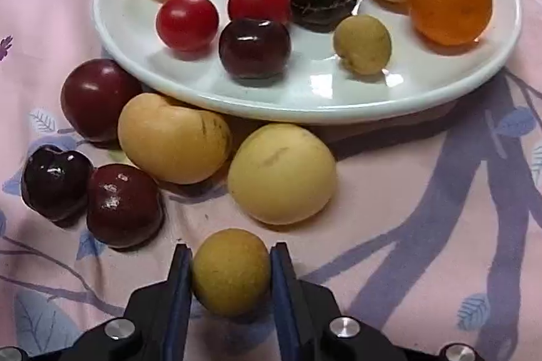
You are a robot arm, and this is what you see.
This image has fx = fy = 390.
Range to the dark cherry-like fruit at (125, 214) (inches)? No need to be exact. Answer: 5 inches
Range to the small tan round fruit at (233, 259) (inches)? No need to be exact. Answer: 4 inches
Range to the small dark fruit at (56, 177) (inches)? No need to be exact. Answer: 6 inches
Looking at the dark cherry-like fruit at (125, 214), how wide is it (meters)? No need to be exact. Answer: 0.03 meters
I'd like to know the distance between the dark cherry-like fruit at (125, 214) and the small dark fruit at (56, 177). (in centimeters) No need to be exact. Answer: 4 centimeters
